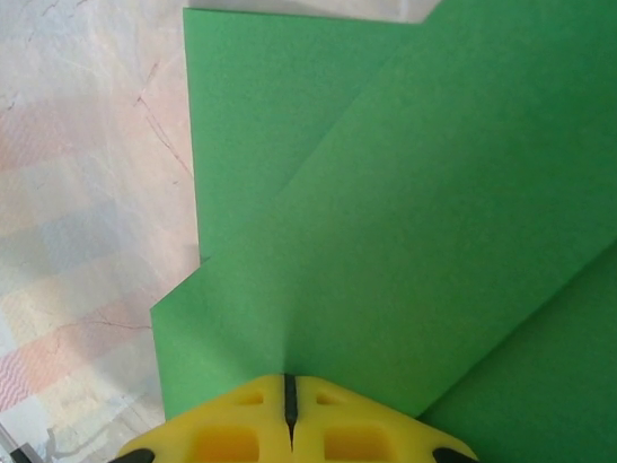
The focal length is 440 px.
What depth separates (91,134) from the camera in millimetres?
114

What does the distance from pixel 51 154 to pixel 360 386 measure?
0.118 meters

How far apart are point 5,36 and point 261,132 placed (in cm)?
10.6

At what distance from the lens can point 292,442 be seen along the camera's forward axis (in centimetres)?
6.5

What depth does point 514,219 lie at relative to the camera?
2.12 inches

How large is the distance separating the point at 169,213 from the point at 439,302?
0.066 metres

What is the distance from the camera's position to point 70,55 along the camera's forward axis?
4.20 inches

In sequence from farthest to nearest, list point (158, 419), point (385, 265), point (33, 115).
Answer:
point (158, 419), point (33, 115), point (385, 265)

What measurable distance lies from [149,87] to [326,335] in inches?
2.43

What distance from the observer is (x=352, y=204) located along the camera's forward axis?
0.220 feet

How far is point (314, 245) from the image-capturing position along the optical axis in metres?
0.075

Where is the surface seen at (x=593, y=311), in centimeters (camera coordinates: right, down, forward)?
(3.3, 0.9, 5.3)

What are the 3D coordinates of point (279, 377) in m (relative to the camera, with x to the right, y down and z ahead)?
(-0.006, 0.029, 0.087)

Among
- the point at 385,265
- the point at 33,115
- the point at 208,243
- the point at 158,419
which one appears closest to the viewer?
the point at 385,265

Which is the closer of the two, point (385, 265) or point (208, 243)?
point (385, 265)

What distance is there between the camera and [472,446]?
6.9cm

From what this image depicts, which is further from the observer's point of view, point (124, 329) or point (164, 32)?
point (124, 329)

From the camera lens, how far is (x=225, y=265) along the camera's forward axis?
9.2 centimetres

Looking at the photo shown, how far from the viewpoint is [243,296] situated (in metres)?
0.092

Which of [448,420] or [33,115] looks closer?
[448,420]

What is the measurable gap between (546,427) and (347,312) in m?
0.032

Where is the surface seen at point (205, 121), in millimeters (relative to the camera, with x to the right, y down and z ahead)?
(-19, -21, 83)
